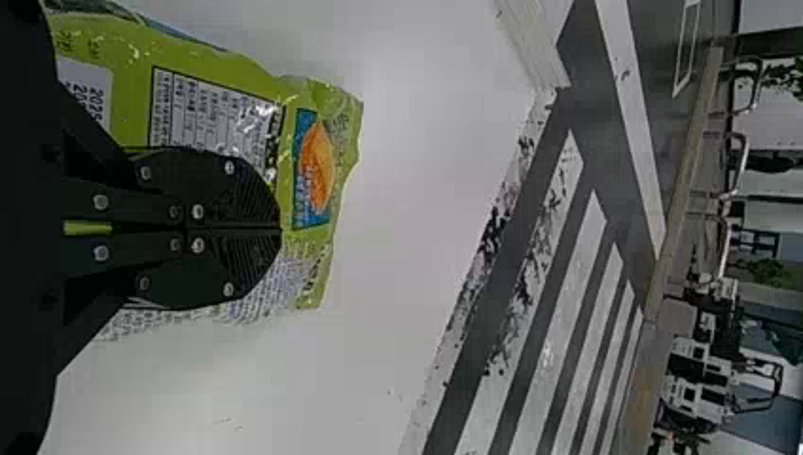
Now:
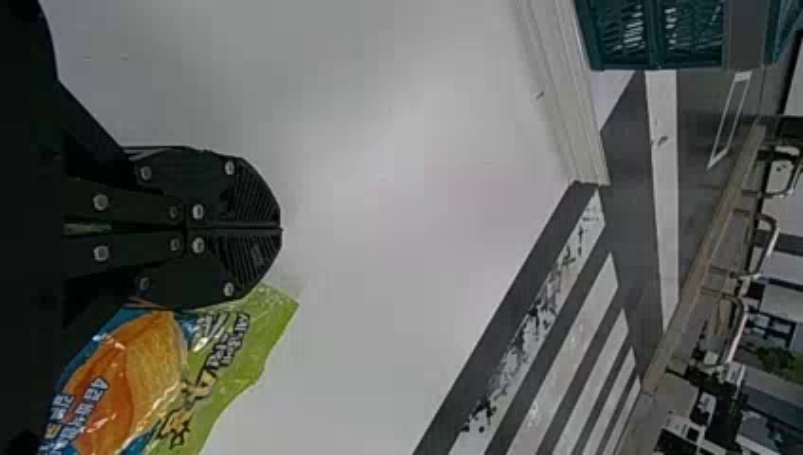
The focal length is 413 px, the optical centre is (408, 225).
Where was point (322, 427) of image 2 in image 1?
[378, 286]
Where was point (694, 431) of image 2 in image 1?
[699, 349]
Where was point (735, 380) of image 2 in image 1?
[730, 294]
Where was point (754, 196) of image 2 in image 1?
[722, 117]
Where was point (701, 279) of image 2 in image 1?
[684, 205]
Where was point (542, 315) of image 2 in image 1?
[539, 258]
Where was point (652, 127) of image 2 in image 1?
[613, 63]
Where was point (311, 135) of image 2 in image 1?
[337, 49]
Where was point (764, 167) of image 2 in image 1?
[727, 87]
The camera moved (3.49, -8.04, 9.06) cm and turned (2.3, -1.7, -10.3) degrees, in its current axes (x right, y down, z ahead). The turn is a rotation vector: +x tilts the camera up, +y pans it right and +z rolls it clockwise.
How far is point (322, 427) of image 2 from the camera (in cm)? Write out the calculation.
Same point in image 1: (378, 286)
Lens distortion: small
With the camera's turn undone = (378, 286) rotated by (-2.3, 1.7, 10.3) degrees = (378, 298)
Disparity in y = 298 − 427 = -129 px
Pixels from centre = 298 − 225 = 73 px
Depth = (focal length × move down − pixels from centre × move ahead) / disparity = (413 × (-8.04) − 73 × 9.06) / (-129) = (-3320.52 − 661.38) / (-129) = -3981.9 / (-129) = 30.9 cm
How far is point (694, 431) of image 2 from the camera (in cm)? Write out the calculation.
Same point in image 1: (699, 349)
Lens distortion: small
With the camera's turn undone = (699, 349) rotated by (-2.3, 1.7, 10.3) degrees = (693, 423)
Disparity in y = 423 − 431 = -8 px, too small to triangulate
Estimated depth ≈ 703.3 cm
